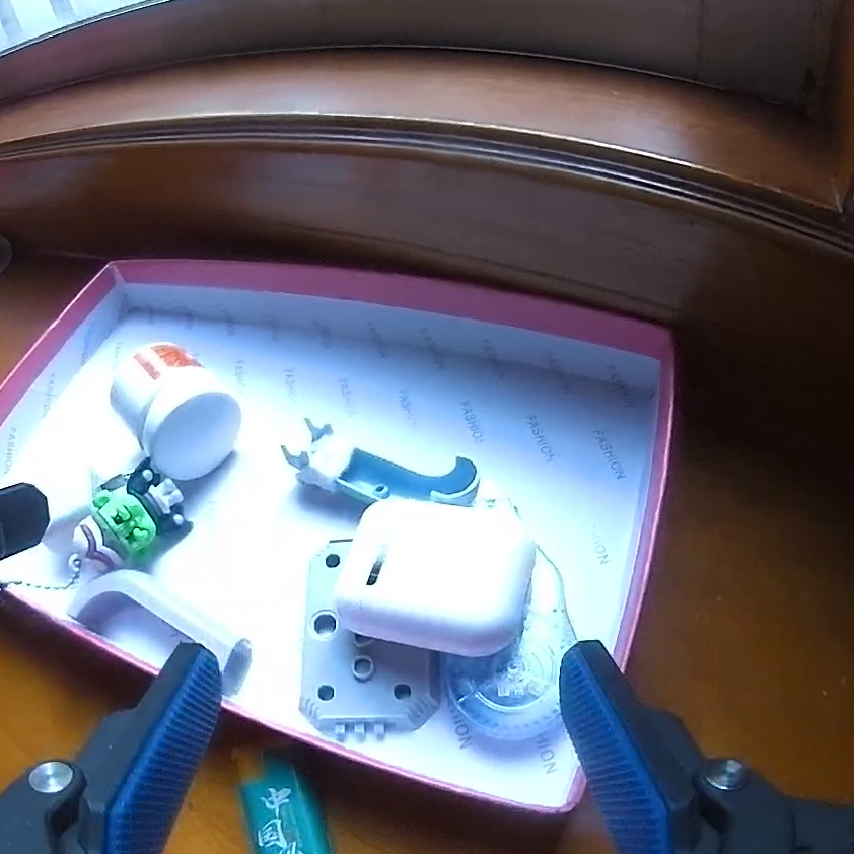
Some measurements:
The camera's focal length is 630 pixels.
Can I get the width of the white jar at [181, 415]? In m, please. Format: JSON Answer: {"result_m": 0.036}
